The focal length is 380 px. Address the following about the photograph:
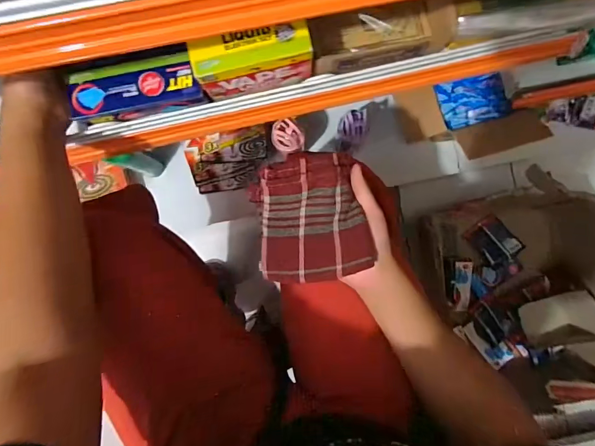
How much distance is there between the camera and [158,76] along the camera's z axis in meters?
0.387

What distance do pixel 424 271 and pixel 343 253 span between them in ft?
2.067

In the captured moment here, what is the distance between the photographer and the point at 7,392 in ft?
0.886

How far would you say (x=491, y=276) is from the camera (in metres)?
0.912

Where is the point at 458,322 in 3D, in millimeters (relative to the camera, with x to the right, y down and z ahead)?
(376, 234, 880)

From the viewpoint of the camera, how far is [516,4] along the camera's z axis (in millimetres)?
384

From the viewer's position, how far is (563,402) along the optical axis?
0.787 meters

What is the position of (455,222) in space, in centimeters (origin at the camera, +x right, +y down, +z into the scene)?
(38.6, -0.1, 91.5)

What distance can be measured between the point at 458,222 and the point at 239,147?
54.9 centimetres

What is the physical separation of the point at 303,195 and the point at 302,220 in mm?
29

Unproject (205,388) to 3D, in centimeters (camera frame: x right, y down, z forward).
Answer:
(-10.1, 18.1, 42.4)

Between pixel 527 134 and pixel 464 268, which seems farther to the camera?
pixel 464 268

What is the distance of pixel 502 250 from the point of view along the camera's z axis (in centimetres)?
89.9

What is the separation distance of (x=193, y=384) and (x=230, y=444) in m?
0.074

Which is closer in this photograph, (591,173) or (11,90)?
(11,90)

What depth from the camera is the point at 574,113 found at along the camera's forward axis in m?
0.828

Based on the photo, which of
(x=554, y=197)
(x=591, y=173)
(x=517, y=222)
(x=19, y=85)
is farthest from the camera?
(x=591, y=173)

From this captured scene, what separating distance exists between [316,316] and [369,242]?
109 millimetres

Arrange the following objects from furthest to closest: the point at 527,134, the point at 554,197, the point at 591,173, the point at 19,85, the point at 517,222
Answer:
the point at 591,173 > the point at 517,222 > the point at 554,197 > the point at 527,134 > the point at 19,85

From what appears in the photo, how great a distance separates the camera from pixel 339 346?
16.72 inches

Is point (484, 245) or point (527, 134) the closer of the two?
point (527, 134)

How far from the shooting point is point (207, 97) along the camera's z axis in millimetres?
399

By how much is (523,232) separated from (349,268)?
678 millimetres
